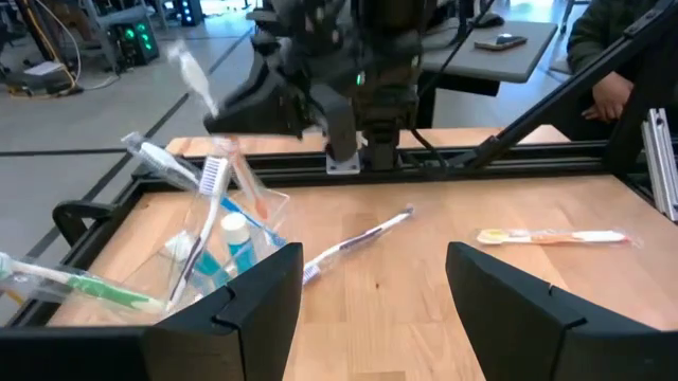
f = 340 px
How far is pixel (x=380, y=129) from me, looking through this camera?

Maybe 18.9 inches.

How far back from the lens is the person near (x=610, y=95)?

Close to 39.6 inches.

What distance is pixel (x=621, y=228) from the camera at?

It's 16.6 inches away.

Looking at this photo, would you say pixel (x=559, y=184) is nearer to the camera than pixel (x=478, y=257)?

No

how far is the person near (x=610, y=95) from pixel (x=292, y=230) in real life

42.8 inches or so.

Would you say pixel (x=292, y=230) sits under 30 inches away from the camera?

Yes

